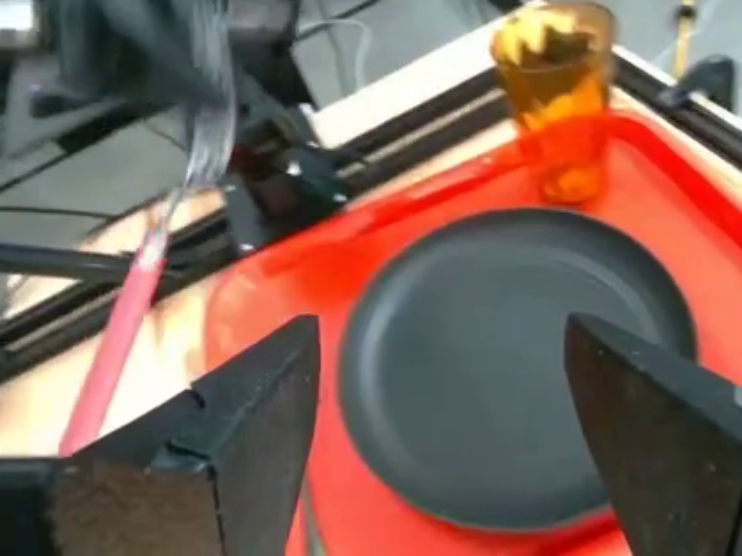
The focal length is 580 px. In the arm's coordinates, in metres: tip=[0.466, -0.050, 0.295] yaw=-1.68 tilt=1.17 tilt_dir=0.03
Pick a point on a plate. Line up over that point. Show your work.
Plate: at (526, 363)
Spot straight below the gripper: below the image
Offset right in the image ≈ -0.003 m
Offset up in the image ≈ 0.170 m
Image right, in the arm's axes = (cos(yaw), sin(yaw)) = (cos(-1.68), sin(-1.68)) = (-0.109, -0.994)
Image up, in the arm's axes = (-sin(yaw), cos(yaw)) = (0.994, -0.109)
Move = offset right · image right + offset up · image up = -0.003 · (-0.109, -0.994) + 0.170 · (0.994, -0.109) = (0.169, -0.016) m
Target = tip + move = (0.466, -0.050) + (0.169, -0.016) = (0.635, -0.066) m
Distance to move = √(0.169² + (-0.016)²) = 0.170 m
Lined up before the move (within 0.02 m)? 0.170 ≥ 0.02, so no
